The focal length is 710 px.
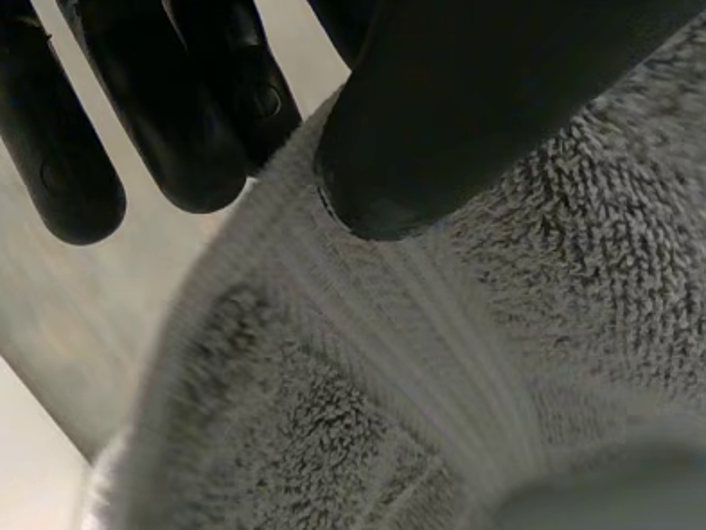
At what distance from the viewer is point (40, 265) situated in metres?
0.688

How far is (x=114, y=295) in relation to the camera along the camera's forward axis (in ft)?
2.347

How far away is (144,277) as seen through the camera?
0.717 m

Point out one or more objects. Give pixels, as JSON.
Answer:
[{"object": "grey towel", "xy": [572, 306]}]

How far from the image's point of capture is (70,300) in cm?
70.7

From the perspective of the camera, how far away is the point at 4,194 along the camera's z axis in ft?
2.163

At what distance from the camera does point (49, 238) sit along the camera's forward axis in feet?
2.234

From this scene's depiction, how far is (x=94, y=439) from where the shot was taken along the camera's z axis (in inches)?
29.76
